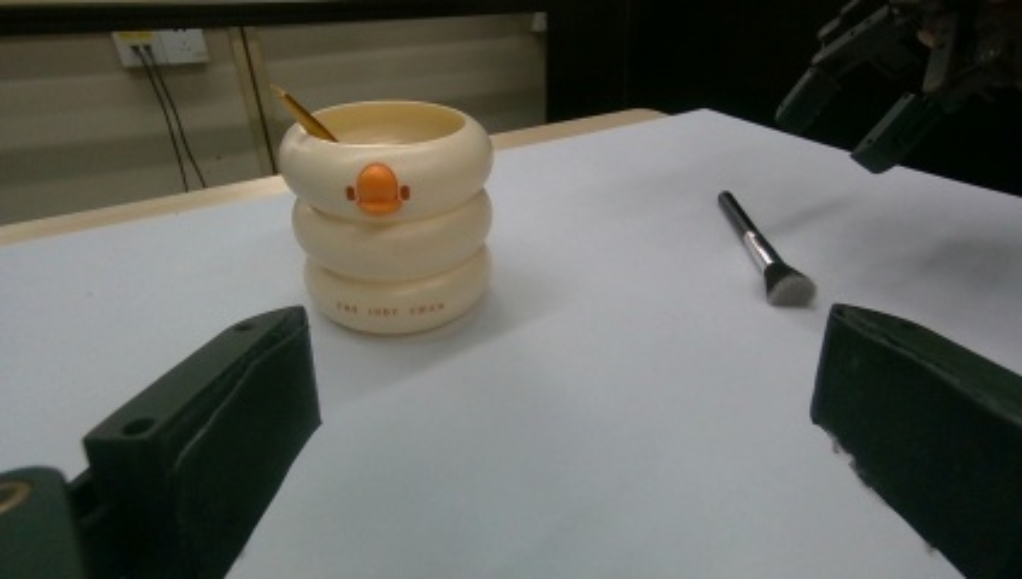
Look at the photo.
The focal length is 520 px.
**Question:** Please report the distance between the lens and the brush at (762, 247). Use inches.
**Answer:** About 13.5 inches

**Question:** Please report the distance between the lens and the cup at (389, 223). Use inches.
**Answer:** About 9.3 inches

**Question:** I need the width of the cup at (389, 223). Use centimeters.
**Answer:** About 9.6 centimeters

